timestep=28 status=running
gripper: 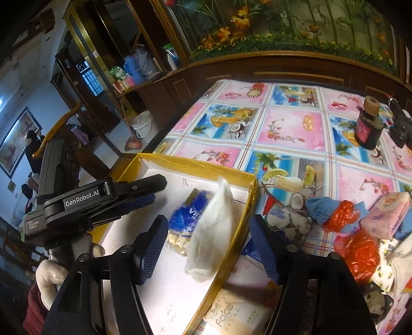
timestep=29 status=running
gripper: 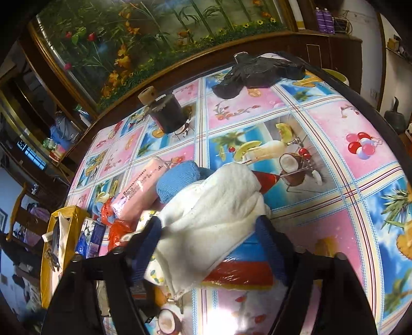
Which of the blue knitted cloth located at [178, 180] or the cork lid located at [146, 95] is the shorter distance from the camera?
The blue knitted cloth
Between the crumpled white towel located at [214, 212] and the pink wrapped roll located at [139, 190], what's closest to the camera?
The crumpled white towel
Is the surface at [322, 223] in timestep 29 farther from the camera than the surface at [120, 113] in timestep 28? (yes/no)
No
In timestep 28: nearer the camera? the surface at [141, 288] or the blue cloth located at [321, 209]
The blue cloth located at [321, 209]
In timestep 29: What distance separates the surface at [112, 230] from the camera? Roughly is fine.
15 cm
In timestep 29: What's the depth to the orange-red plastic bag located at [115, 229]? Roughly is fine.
15 cm
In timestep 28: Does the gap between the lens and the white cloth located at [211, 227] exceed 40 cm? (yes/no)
No
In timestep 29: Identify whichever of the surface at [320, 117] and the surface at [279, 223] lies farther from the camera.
The surface at [320, 117]
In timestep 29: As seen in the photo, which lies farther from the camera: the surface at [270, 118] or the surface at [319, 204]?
The surface at [270, 118]
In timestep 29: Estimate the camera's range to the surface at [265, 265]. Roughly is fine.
10 cm
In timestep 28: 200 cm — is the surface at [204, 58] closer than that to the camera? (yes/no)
Yes
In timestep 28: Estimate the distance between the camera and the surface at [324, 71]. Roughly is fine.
65 cm
